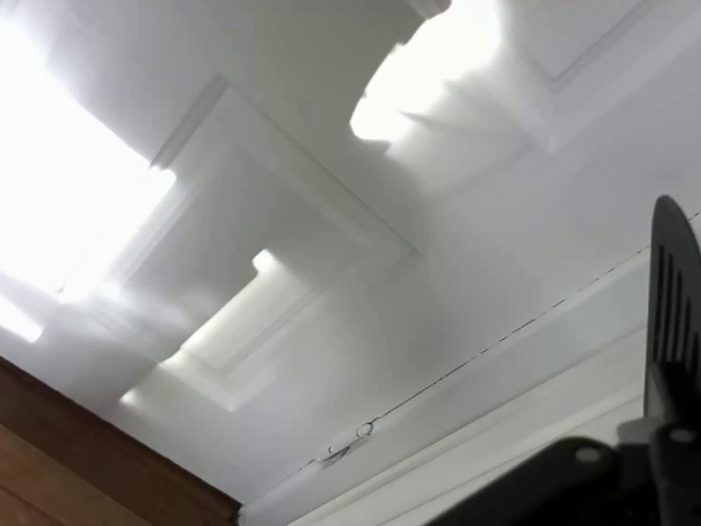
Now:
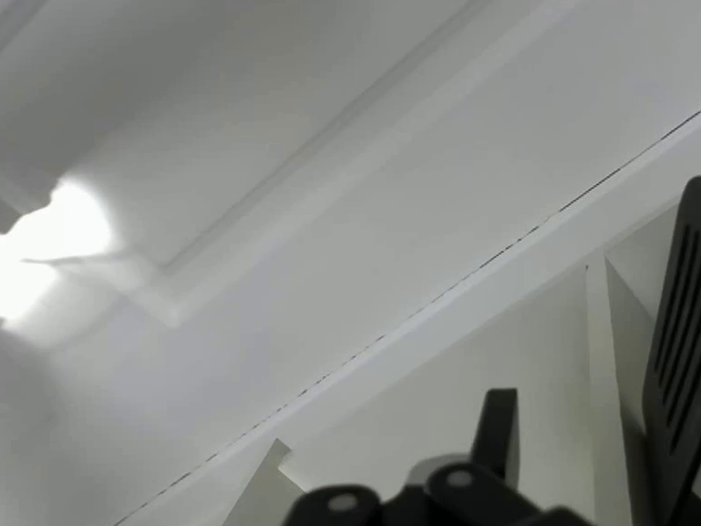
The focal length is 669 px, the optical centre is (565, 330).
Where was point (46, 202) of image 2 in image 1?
[446, 6]
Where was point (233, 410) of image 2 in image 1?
[590, 250]
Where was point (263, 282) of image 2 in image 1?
[655, 95]
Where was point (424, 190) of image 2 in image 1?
out of view
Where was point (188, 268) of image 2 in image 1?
[577, 80]
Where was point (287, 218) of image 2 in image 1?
[699, 11]
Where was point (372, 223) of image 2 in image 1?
out of view
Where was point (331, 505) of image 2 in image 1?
on the gripper
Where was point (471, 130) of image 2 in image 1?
out of view
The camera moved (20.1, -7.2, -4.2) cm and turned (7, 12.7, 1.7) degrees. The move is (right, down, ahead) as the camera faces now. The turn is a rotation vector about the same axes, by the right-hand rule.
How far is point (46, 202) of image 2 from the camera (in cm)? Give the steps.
Match in image 1: (446, 6)
Lens distortion: small
Without the rotation = (446, 6) rotated by (-7, -12.7, -1.7) degrees = (286, 90)
Disparity in x = 286 - 46 = 240 px
Pixels from centre = 286 - 565 = -279 px
Depth = (focal length · move right - pixels from centre · move ahead) / disparity = (669 · 20.1 - (-279) · (-4.2)) / 240 = (13446.9 - 1171.8) / 240 = 12275.1 / 240 = 51.1 cm
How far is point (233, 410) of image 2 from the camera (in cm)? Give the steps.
Match in image 1: (590, 250)
Lens distortion: small
Without the rotation = (590, 250) rotated by (-7, -12.7, -1.7) degrees = (439, 333)
Disparity in x = 439 - 233 = 206 px
Pixels from centre = 439 - 565 = -126 px
Depth = (focal length · move right - pixels from centre · move ahead) / disparity = (669 · 20.1 - (-126) · (-4.2)) / 206 = (13446.9 - 529.2) / 206 = 12917.7 / 206 = 62.7 cm
